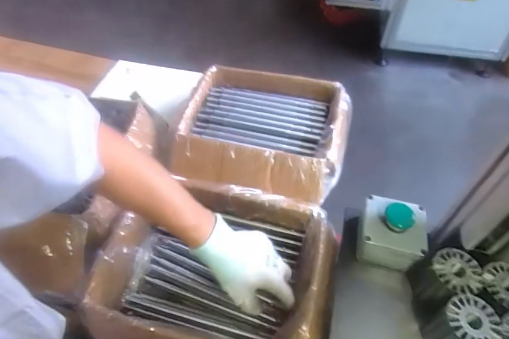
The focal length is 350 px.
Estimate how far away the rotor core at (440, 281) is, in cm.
42.6
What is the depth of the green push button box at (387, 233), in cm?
47.3
